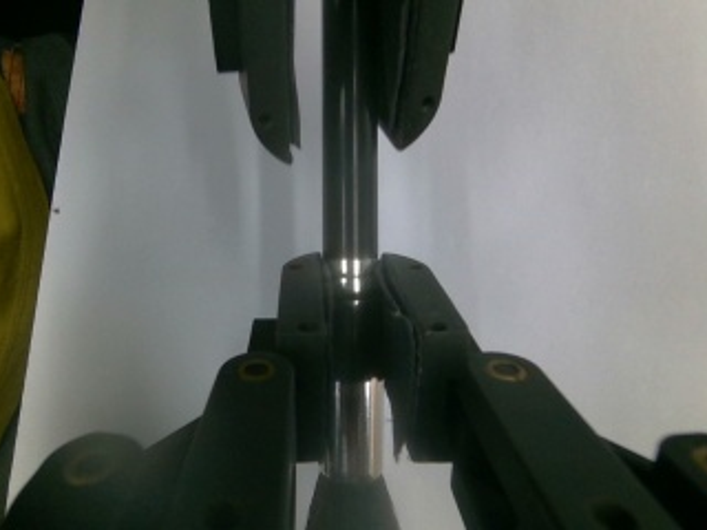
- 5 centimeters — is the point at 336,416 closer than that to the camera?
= No
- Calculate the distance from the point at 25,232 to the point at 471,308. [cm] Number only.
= 22.0
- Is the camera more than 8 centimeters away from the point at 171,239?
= Yes
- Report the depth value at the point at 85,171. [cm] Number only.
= 16.6
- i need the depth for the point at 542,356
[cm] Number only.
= 17.3
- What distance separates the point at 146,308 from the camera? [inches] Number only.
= 6.3
